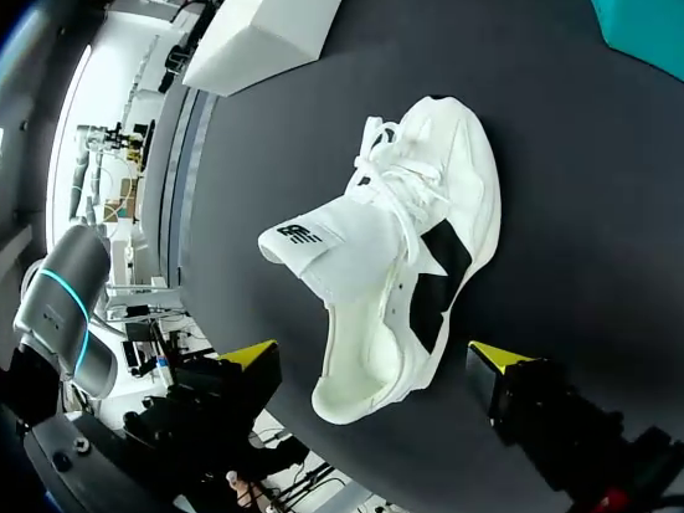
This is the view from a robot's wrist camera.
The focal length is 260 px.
distance from the spot at pixel (263, 304) to the white shoe at pixel (395, 273)? No need to be exact. Roughly 34 centimetres.
Please report the distance between the lens and the white shoe at pixel (395, 273). No need to be exact. That's 16 centimetres.
For this photo, is the spot at pixel (415, 411) or the spot at pixel (468, 145) closer to the camera? That's the spot at pixel (468, 145).
depth of the spot at pixel (250, 309)
No need to be exact. Estimated at 48 centimetres.
Please report the distance between the lens and the spot at pixel (451, 435). No need to be exact. Somewhere near 23 centimetres.
How far away from the viewer does the spot at pixel (343, 391) sit? No need to be exact. Looks like 19 centimetres.
